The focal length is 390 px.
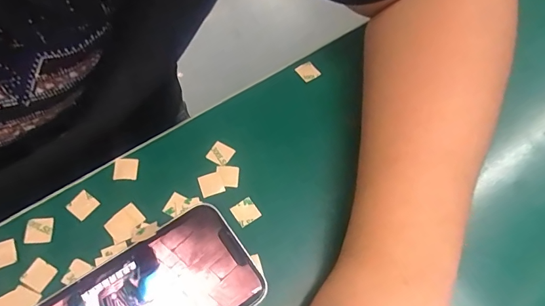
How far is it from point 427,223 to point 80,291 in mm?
191

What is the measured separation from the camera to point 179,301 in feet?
0.71

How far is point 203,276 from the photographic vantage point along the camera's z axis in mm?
223

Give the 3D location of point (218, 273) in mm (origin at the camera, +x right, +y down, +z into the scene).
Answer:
(-32, 70, 224)

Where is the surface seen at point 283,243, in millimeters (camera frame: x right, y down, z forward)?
(7, 57, 244)

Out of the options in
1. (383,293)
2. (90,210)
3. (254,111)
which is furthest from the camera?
(254,111)

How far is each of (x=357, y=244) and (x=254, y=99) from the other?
0.15 m

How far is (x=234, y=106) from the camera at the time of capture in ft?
0.97

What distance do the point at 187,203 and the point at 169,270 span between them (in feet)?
0.15

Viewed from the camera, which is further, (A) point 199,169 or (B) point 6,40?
(A) point 199,169

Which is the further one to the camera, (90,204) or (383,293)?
(90,204)

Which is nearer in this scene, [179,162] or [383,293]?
[383,293]

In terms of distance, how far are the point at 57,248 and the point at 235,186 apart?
11.5 centimetres

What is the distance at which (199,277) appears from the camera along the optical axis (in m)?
0.22

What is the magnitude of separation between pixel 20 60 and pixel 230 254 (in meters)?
0.16

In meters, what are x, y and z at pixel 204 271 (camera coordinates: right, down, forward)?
(-0.039, 0.069, 0.225)

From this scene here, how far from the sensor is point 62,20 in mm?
198

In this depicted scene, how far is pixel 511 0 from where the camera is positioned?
0.853 feet

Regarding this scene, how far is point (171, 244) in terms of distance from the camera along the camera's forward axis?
231 millimetres

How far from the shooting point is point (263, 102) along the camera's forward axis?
0.985 feet

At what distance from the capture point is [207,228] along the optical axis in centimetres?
23.6

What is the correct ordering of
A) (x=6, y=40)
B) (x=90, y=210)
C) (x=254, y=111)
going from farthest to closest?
1. (x=254, y=111)
2. (x=90, y=210)
3. (x=6, y=40)

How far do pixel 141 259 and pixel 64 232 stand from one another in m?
0.06
